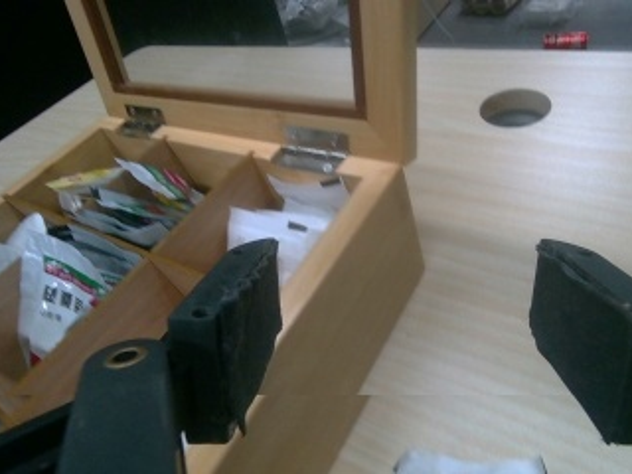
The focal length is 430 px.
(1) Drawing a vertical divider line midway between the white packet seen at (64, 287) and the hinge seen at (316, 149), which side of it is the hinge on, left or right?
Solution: right
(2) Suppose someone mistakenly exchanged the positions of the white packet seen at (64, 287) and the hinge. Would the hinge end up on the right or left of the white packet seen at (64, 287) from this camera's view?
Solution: left
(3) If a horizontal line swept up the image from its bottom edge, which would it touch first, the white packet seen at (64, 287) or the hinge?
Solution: the white packet
